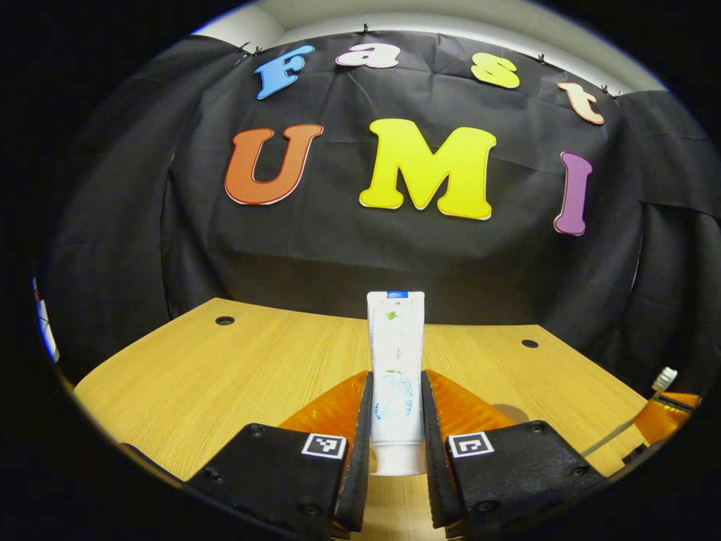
How much extra depth does the surface at (509, 330) have over the surface at (281, 388), in centimeters?

25.9

camera to the surface at (454, 254) distance pls
Measure in centimeters.

59.0

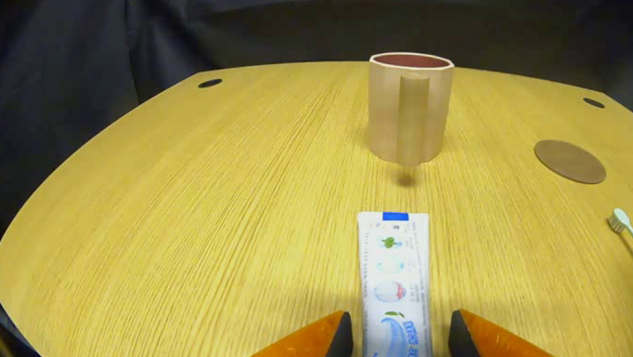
How much extra depth does the surface at (500, 65) have over the wooden bench near (182, 228), in centimeters?

29.0

camera to the surface at (616, 249) distance pls
Measure in centimeters.

12.9

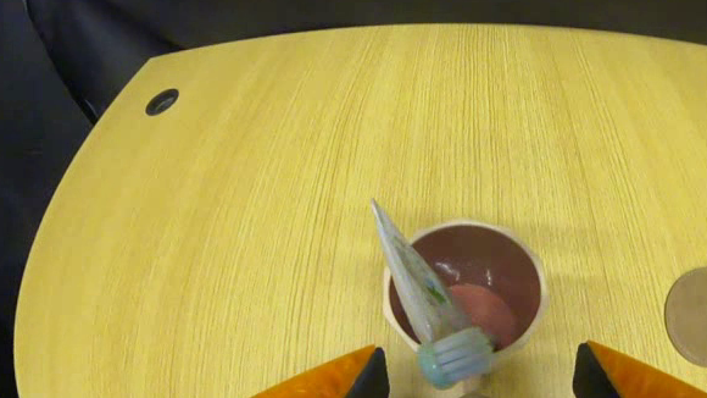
How much extra depth does the surface at (282, 11) have over the surface at (173, 281), in centimeters?

17.1

camera to the surface at (371, 136) distance pls
Measure in centimeters.

35.2

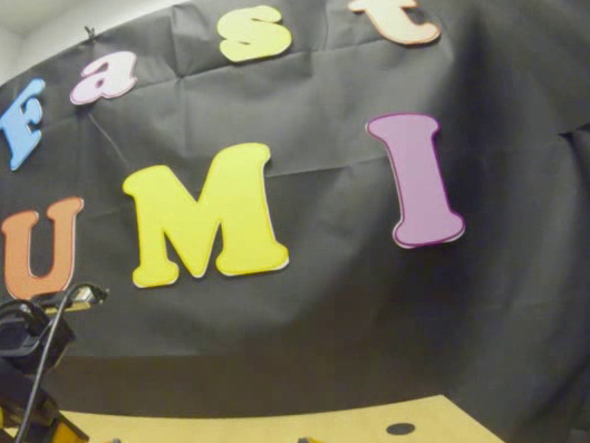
How much extra depth does the surface at (301, 56) have over the surface at (228, 272), in centimeters?

13.4

camera to the surface at (403, 165) distance pls
Measure in centimeters.

69.0

